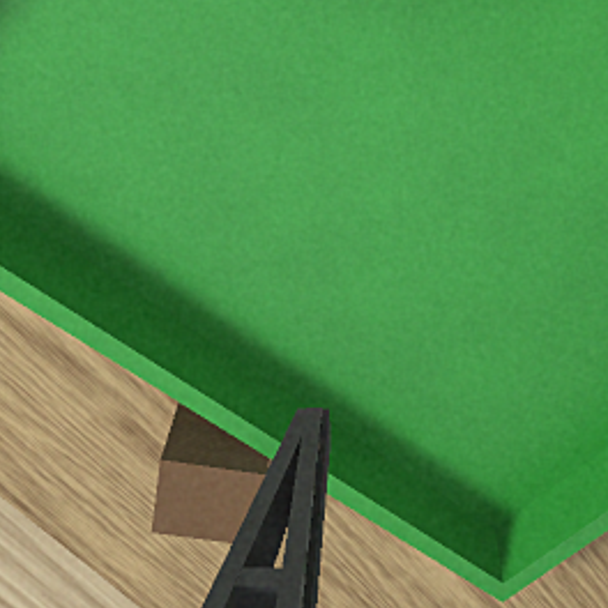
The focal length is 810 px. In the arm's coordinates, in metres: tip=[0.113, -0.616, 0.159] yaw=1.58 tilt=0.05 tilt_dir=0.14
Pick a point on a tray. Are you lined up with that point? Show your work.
Tray: pixel (418, 107)
Spot straight below the gripper: (483, 101)
Offset right in the picture ≈ -0.016 m
Offset up in the picture ≈ -0.002 m
Picture right, in the arm's axes = (cos(yaw), sin(yaw)) = (cos(1.58), sin(1.58)) = (-0.009, 1.000)
Picture up, in the arm's axes = (-sin(yaw), cos(yaw)) = (-1.000, -0.009)
Move = offset right × picture right + offset up × picture up = -0.016 × (-0.009, 1.000) + (-0.002) × (-1.000, -0.009) = (0.002, -0.016) m
Target = tip + move = (0.113, -0.616) + (0.002, -0.016) = (0.115, -0.632) m
Distance to move = √(0.002² + (-0.016)²) = 0.016 m
Lined up (within 0.02 m)? 0.016 < 0.02, so yes
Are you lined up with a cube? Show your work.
Cube: pixel (206, 480)
Spot straight below the gripper: (483, 101)
Offset right in the picture ≈ -0.075 m
Offset up in the picture ≈ -0.101 m
Picture right, in the arm's axes = (cos(yaw), sin(yaw)) = (cos(1.58), sin(1.58)) = (-0.009, 1.000)
Picture up, in the arm's axes = (-sin(yaw), cos(yaw)) = (-1.000, -0.009)
Move = offset right × picture right + offset up × picture up = -0.075 × (-0.009, 1.000) + (-0.101) × (-1.000, -0.009) = (0.102, -0.074) m
Target = tip + move = (0.113, -0.616) + (0.102, -0.074) = (0.215, -0.690) m
Distance to move = √(0.102² + (-0.074)²) = 0.126 m
Lined up (within 0.02 m)? 0.126 ≥ 0.02, so no
